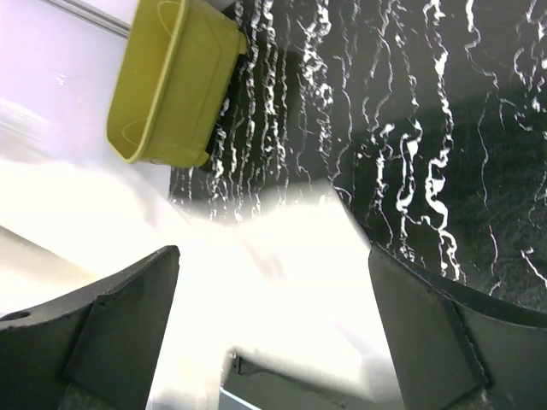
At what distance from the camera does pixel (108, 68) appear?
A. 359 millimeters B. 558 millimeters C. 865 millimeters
C.
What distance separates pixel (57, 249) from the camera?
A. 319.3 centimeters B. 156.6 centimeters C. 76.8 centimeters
C.
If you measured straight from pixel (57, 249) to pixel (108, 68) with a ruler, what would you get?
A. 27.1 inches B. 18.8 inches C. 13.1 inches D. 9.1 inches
B.
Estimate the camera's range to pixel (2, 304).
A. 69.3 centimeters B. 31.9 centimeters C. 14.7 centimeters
A.
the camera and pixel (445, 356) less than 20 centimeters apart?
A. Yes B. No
A.
